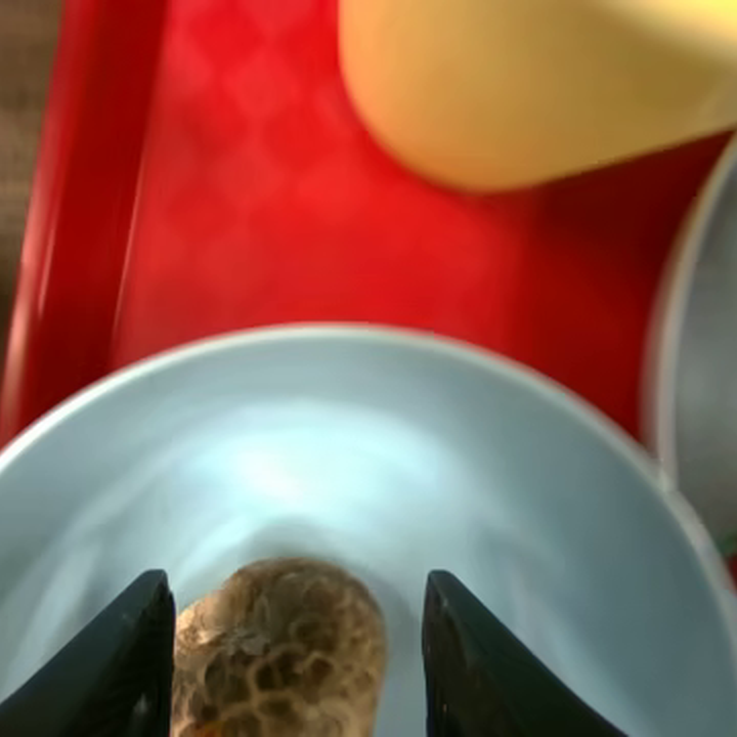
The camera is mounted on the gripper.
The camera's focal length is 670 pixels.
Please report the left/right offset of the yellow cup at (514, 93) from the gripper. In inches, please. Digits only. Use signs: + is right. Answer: +1.0
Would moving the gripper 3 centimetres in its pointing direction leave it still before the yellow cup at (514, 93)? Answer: No.
